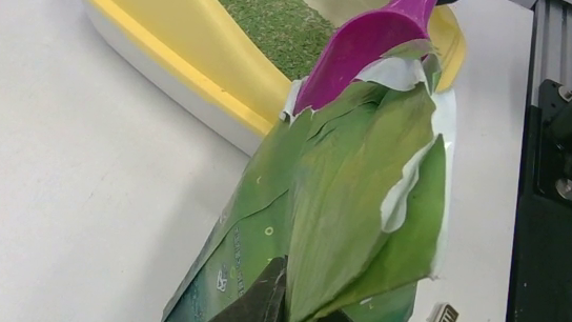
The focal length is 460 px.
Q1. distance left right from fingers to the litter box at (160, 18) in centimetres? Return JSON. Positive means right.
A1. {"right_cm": -11.6}

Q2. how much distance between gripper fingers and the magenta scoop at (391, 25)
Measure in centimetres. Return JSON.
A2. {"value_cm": 14.6}

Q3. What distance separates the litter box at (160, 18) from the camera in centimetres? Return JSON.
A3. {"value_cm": 35.7}

